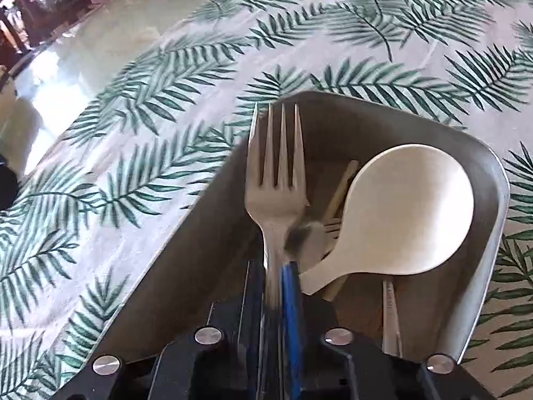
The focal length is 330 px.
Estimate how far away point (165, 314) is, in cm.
13.9
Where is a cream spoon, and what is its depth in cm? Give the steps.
Pixel: (406, 214)
Edges: (371, 159), (393, 275)
Size in the image = √((393 - 371)² + (275 - 159)²) = 118 px
Real size ≈ 5.2 cm
Depth = focal length × real size / size in the image = 330 × 5.2 / 118 = 14.5 cm
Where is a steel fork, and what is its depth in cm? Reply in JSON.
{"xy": [275, 202], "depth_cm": 14.5}
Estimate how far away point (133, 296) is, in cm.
12.2
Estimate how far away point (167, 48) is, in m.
0.34
